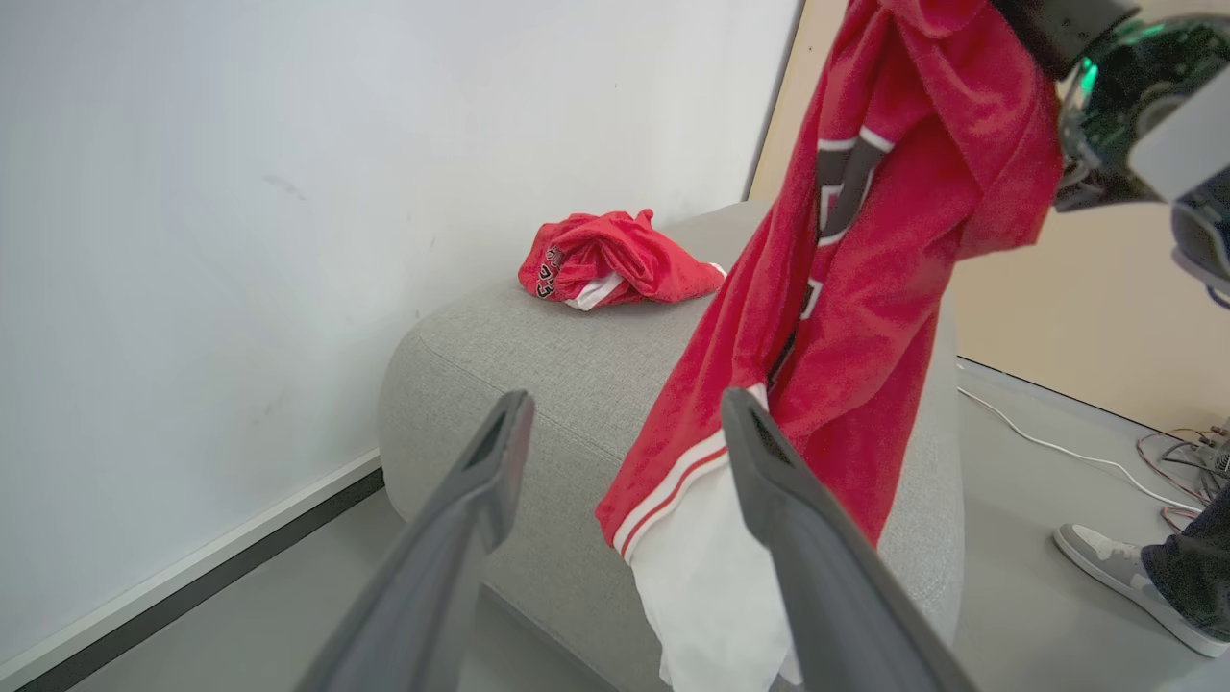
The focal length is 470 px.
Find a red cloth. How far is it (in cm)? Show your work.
Pixel: (603, 260)
Opposite edges: (521, 267), (686, 252)
Apparent size = √((686 - 521)² + (267 - 252)²) = 166 px
Actual size ≈ 18.1 cm
Depth = focal length · actual size / apparent size = 470 · 18.1 / 166 = 51.2 cm
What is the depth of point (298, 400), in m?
0.534
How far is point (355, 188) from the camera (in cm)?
49.2
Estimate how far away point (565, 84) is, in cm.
68.3
